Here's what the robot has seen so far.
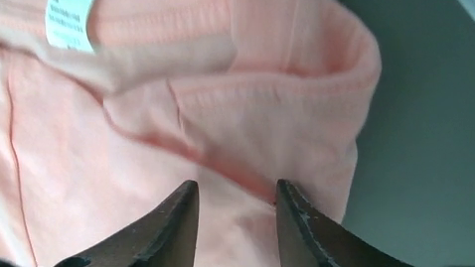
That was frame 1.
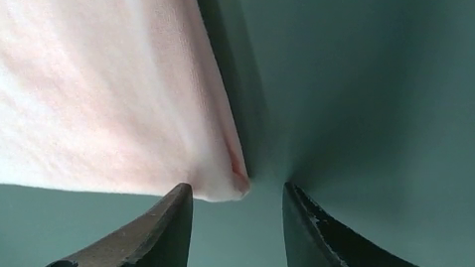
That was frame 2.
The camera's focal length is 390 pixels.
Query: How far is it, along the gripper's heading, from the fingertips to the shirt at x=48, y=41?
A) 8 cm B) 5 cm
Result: B
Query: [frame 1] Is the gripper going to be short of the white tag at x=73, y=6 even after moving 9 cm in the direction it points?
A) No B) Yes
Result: A
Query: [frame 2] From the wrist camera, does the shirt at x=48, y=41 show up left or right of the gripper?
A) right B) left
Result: B
